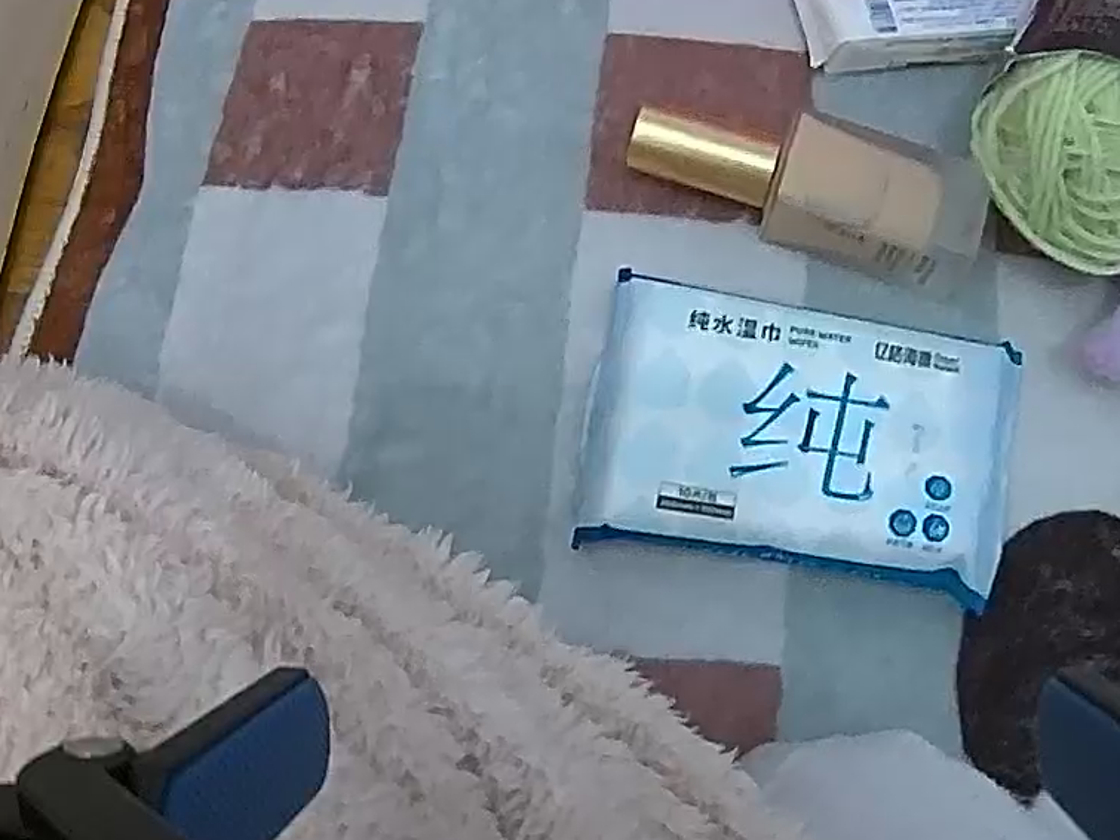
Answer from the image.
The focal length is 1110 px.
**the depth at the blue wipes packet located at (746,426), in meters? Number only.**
0.31

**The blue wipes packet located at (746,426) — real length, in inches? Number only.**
5

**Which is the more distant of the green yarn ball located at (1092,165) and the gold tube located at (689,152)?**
gold tube

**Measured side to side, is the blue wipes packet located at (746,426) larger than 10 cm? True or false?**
False.

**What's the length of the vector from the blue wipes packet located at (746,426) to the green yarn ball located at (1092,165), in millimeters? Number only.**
121

